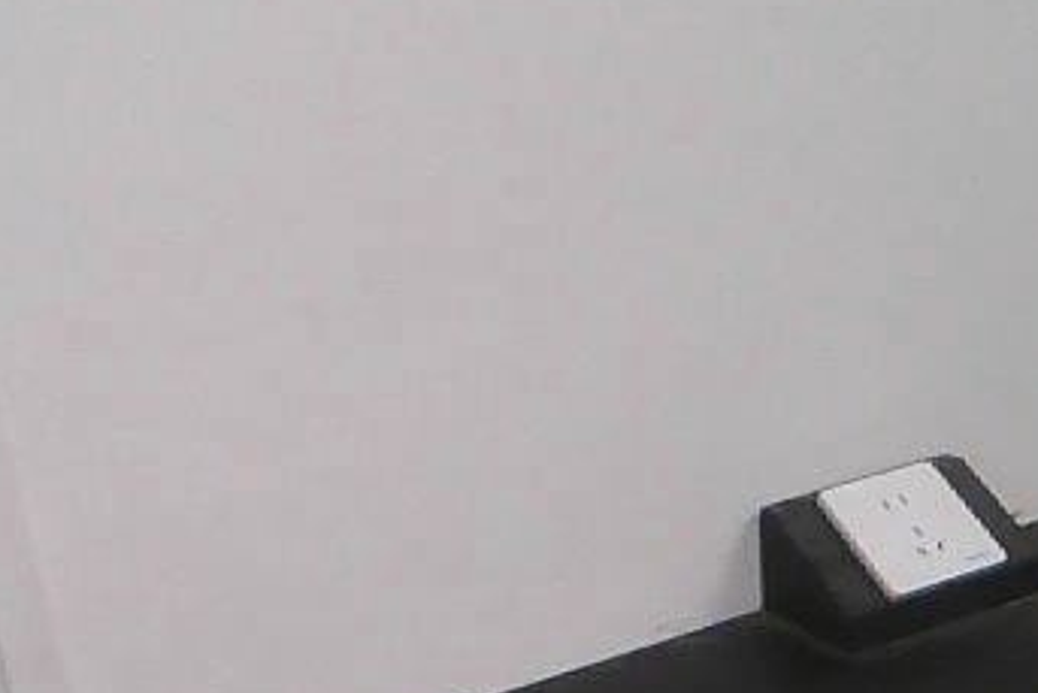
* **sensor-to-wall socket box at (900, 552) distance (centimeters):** 90.2
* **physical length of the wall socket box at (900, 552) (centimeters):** 15.9
